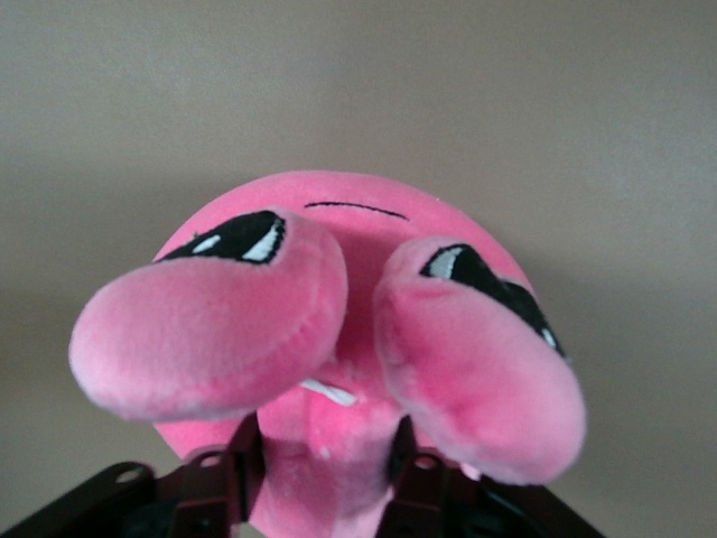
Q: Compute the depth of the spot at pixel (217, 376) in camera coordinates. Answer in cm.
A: ~8.0 centimetres
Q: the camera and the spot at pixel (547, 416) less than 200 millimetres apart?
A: Yes
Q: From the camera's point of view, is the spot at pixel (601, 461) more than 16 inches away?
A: No
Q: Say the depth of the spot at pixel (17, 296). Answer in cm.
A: ~26.5 centimetres
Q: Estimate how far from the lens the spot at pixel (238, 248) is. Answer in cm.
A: ~9.7 centimetres
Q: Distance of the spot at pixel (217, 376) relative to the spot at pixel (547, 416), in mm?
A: ~62 millimetres
